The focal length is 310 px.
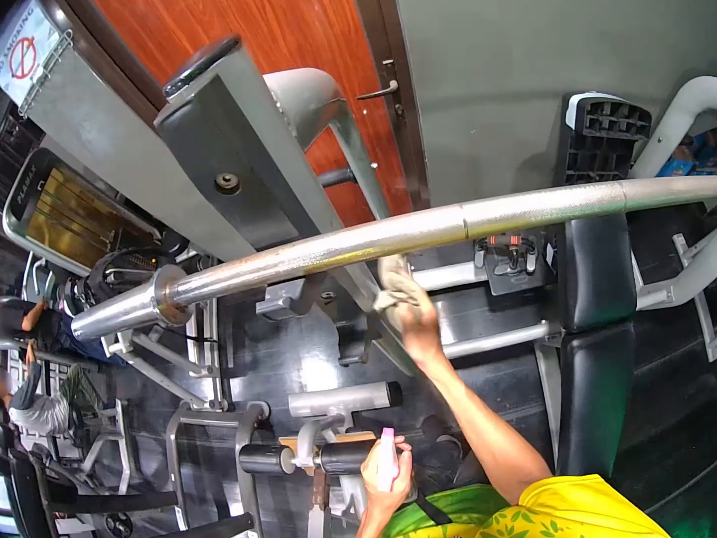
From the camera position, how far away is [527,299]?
4.010 feet

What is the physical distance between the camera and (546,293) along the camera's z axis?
1.177m

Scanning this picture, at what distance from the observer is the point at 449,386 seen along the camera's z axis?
386 mm

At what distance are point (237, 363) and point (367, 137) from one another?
1421mm

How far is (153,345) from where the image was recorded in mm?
1260

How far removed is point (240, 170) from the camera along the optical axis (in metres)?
0.211

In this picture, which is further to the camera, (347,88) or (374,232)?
(347,88)

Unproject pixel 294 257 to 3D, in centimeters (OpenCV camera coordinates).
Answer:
(-5.4, -1.0, 25.1)

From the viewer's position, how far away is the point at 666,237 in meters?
1.079

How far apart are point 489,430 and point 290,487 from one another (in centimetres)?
138.4

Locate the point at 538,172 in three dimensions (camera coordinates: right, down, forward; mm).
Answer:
(668, -380, 976)

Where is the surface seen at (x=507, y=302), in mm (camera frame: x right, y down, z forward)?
(673, 147, 1270)

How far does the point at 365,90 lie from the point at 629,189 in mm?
743

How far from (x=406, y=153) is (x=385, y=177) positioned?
5.11 inches

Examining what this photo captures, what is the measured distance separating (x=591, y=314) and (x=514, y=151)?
0.600m

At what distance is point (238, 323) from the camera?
1.694 meters

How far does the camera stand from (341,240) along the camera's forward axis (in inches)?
9.46

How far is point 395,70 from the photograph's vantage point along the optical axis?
2.162 ft

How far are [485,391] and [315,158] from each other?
1.169m
